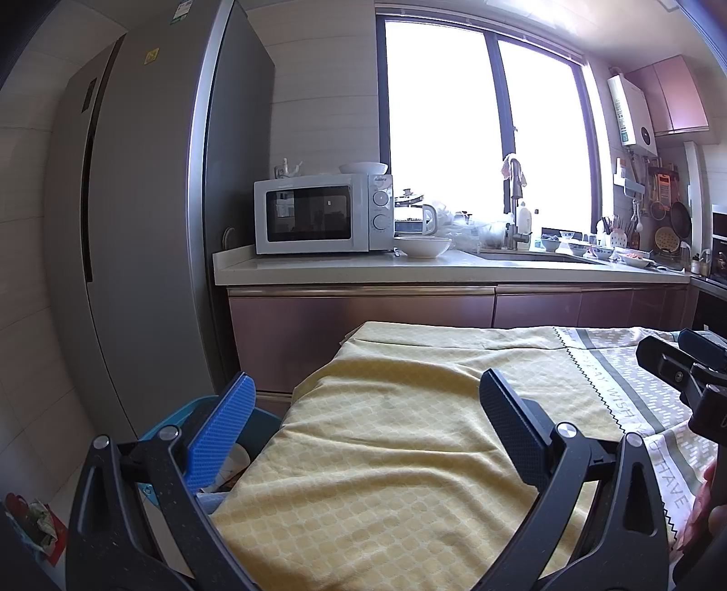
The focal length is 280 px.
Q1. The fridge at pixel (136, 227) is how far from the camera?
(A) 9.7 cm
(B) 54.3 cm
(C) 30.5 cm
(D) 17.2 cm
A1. B

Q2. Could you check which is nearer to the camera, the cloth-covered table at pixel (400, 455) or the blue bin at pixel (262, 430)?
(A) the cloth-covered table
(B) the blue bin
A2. A

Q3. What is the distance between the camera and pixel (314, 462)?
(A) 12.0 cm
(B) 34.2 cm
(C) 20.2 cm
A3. C

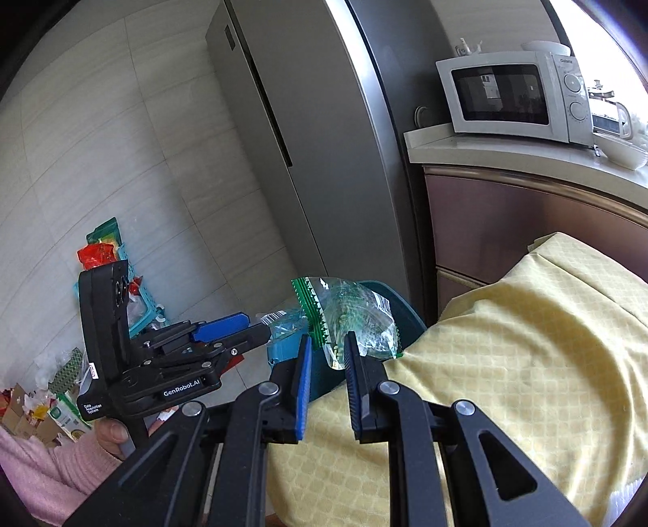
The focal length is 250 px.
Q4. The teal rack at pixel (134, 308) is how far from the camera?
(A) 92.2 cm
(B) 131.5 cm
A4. A

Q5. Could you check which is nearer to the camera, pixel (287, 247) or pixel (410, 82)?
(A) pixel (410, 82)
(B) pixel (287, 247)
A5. A

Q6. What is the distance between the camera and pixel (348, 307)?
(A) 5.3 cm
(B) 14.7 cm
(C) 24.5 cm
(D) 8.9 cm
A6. B

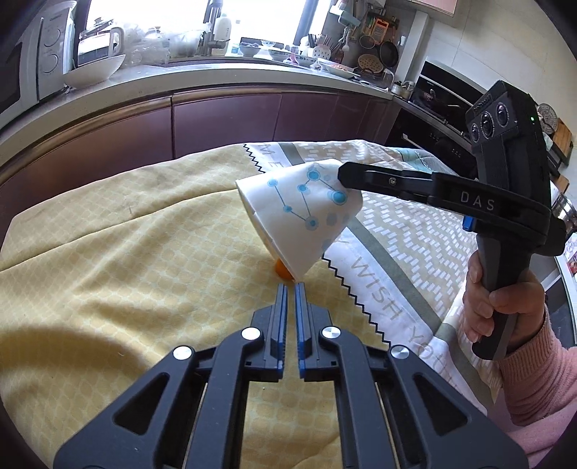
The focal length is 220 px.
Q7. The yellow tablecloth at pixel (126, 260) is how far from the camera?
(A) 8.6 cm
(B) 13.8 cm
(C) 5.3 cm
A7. B

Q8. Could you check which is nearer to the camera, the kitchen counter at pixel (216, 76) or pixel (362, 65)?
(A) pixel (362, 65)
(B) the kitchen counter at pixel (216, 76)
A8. B

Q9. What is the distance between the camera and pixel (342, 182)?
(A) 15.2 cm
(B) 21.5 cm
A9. A

